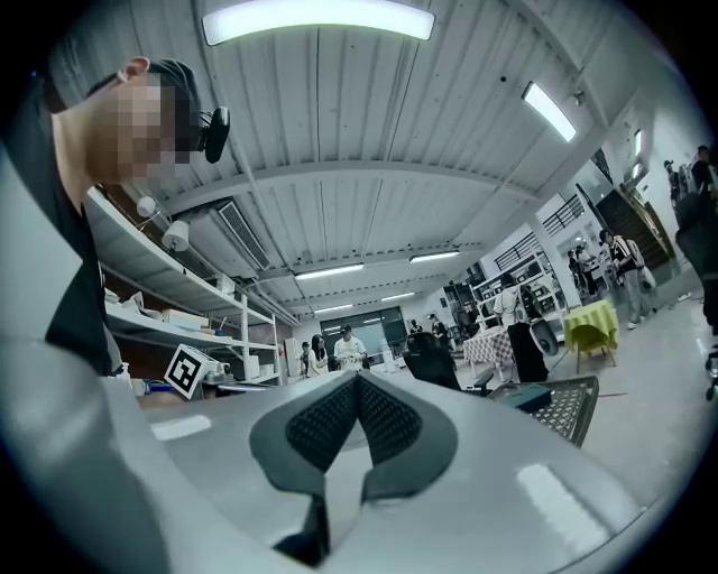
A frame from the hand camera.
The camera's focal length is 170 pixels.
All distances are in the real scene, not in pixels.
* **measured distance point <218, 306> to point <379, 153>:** 2.42 meters
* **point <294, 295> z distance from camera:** 4.45 meters
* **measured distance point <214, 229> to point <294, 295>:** 3.12 meters
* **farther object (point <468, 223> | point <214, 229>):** Point <468, 223>
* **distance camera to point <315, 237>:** 2.55 meters
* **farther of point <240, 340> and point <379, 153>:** Point <240, 340>
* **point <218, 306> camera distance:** 1.57 meters
